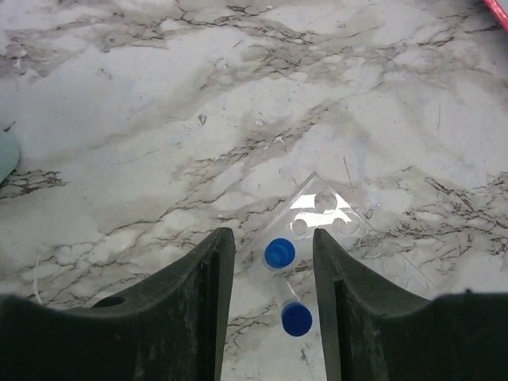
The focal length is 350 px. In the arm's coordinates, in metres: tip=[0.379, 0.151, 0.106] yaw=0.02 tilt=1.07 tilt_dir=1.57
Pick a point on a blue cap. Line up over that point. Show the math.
Blue cap: pixel (298, 319)
Going straight down, the gripper lands at: (272, 245)
Offset right in the image ≈ 0.011 m
Offset up in the image ≈ -0.035 m
Image right, in the arm's axes = (cos(yaw), sin(yaw)) = (cos(0.02), sin(0.02)) = (1.000, 0.020)
Image up, in the arm's axes = (-sin(yaw), cos(yaw)) = (-0.020, 1.000)
Move = offset right · image right + offset up · image up = 0.011 · (1.000, 0.020) + (-0.035) · (-0.020, 1.000) = (0.012, -0.035) m
Target = tip + move = (0.379, 0.151) + (0.012, -0.035) = (0.391, 0.116) m
Distance to move = √(0.012² + (-0.035)²) = 0.037 m
Lined up before moving (within 0.02 m)? 0.037 ≥ 0.02, so no
